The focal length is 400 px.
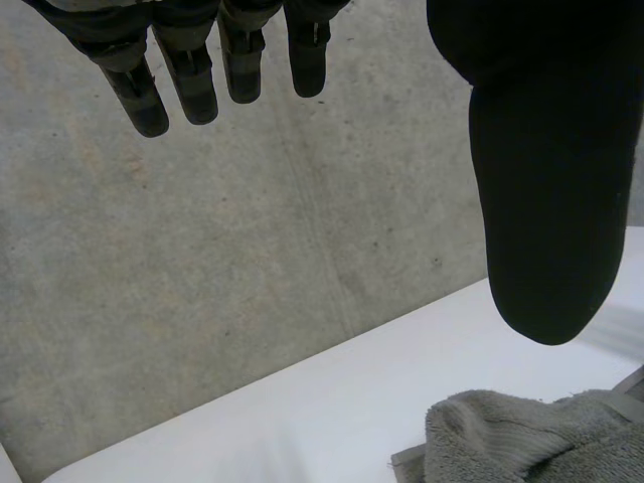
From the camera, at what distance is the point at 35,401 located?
0.605m

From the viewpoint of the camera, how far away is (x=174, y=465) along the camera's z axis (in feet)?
1.760

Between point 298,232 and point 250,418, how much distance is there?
309 mm

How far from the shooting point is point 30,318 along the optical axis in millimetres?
592

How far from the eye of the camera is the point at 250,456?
1.665 feet

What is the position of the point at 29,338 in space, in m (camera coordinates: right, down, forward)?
(-0.445, 0.143, 0.594)

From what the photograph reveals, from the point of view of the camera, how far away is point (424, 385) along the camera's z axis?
21.32 inches

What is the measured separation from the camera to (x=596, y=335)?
0.533 metres

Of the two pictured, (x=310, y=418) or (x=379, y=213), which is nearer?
(x=310, y=418)

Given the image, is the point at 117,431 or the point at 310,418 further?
the point at 117,431

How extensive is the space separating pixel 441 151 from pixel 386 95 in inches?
6.01

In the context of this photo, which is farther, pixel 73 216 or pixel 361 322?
pixel 361 322

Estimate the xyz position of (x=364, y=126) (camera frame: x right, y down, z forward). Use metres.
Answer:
(0.076, -0.215, 0.716)

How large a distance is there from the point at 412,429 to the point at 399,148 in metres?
0.487

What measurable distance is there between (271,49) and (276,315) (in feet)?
1.489

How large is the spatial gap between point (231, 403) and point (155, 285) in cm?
23.2

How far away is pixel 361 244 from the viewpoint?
2.419 feet

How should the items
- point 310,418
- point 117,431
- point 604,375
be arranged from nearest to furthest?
point 604,375 < point 310,418 < point 117,431

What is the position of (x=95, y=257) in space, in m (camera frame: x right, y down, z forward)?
(-0.354, 0.019, 0.609)

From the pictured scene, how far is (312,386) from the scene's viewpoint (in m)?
0.626

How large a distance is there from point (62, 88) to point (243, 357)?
1.662 feet

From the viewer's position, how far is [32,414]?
0.605 m

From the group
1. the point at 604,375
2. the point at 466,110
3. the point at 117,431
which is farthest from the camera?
the point at 466,110
